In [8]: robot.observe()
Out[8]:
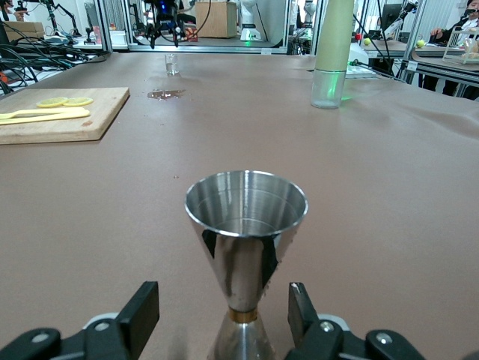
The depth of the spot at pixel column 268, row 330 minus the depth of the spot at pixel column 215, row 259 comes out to 0.077m.
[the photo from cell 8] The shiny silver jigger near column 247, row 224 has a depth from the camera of 0.127m.
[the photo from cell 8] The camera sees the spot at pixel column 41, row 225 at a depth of 0.273m.
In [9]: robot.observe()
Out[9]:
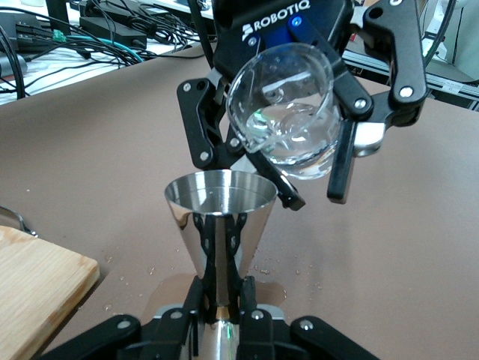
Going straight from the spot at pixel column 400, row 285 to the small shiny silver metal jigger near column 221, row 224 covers 0.257m.
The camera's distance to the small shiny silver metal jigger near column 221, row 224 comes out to 0.106m.
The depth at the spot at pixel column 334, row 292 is 0.262m.
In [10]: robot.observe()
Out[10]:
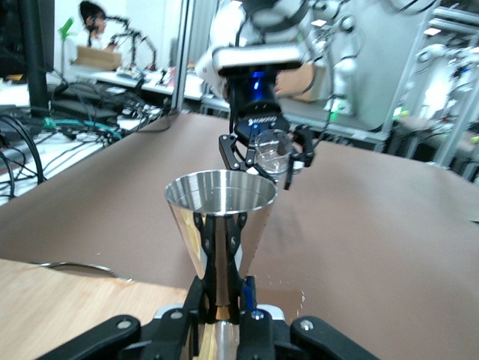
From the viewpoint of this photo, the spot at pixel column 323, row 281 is 0.404m away.
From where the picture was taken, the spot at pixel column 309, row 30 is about 0.420m away.
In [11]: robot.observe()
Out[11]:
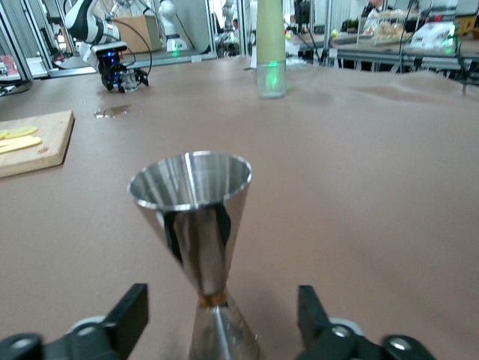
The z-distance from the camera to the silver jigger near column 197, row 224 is 0.098m.
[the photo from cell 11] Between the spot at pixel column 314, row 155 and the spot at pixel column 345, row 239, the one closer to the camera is the spot at pixel column 345, row 239.
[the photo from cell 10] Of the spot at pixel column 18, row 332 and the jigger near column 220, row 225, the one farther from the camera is the spot at pixel column 18, row 332.
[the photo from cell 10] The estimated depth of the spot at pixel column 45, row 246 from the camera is 0.358m.
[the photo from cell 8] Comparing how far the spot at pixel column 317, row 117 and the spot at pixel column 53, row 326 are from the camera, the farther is the spot at pixel column 317, row 117.
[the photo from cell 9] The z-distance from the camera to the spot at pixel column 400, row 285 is 0.285m.
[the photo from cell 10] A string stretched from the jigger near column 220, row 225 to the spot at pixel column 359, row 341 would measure 0.300m.
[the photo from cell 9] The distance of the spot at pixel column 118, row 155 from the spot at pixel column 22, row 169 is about 0.100m.
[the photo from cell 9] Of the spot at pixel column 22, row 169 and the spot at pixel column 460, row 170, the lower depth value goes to the spot at pixel column 22, row 169.
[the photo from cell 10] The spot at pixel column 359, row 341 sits 0.322m from the camera.
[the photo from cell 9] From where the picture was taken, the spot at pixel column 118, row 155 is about 0.366m away.
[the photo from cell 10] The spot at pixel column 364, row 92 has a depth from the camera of 2.409m.
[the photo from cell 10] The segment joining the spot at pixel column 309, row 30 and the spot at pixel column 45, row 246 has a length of 0.459m.
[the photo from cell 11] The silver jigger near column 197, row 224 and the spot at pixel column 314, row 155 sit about 0.325m from each other.
